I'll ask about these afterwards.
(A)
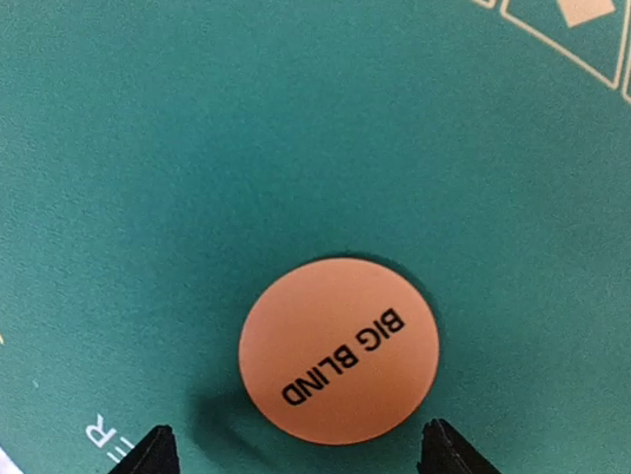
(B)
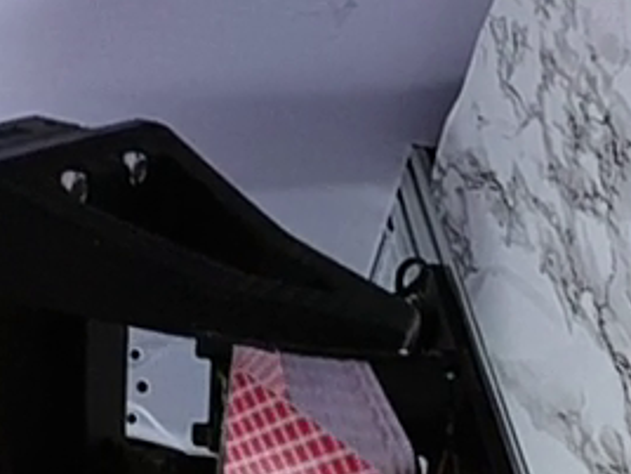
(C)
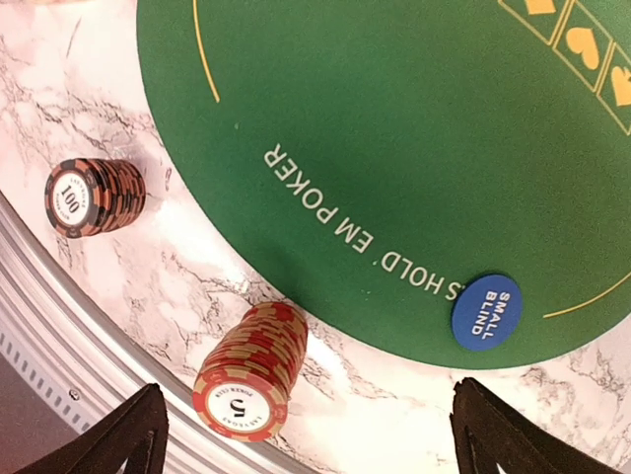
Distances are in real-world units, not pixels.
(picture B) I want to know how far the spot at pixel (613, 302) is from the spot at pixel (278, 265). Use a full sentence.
The vector from the spot at pixel (613, 302) to the spot at pixel (278, 265) has a length of 0.229 m.

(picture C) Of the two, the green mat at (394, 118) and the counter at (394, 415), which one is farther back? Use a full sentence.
Checking the green mat at (394, 118) against the counter at (394, 415), the farther from the camera turns out to be the counter.

